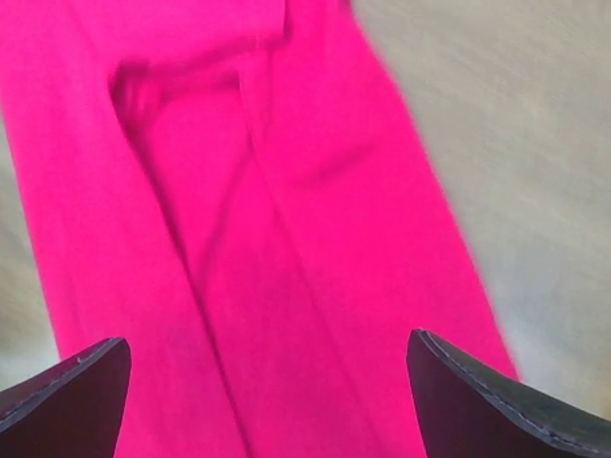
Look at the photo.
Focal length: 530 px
how far till the fingertips are even with the cloth at pixel (236, 208)
Round it. Say it as you would aloud.
Answer: sixteen centimetres
The cloth at pixel (236, 208), relative to the gripper: left side or right side?
Answer: left
